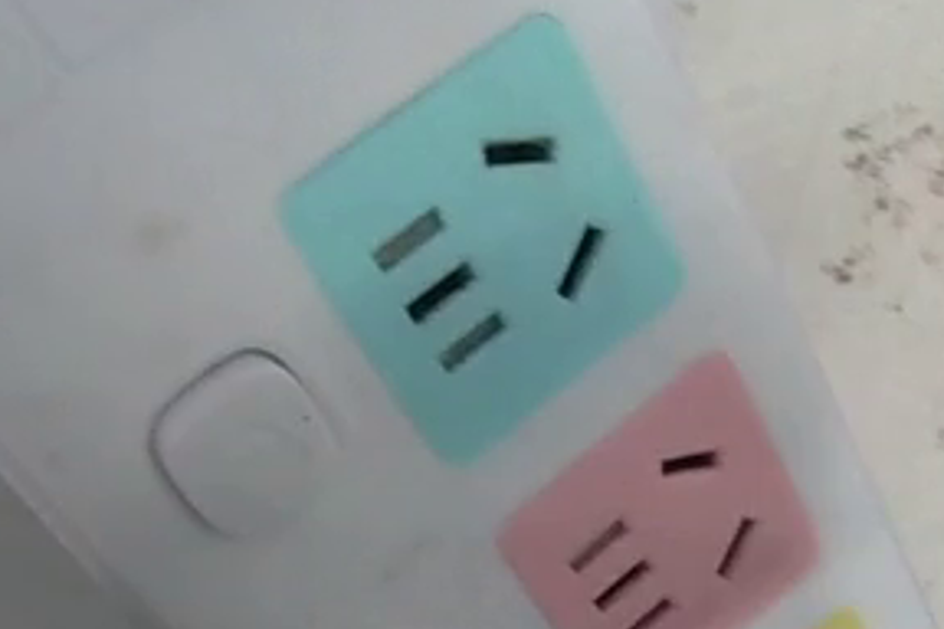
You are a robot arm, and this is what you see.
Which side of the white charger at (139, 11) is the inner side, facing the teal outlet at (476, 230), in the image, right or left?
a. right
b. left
a. right
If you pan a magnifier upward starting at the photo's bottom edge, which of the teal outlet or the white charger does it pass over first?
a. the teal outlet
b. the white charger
a. the teal outlet
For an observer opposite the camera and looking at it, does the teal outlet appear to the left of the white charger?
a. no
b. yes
b. yes
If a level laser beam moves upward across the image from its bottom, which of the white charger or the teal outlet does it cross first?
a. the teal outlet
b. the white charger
a. the teal outlet
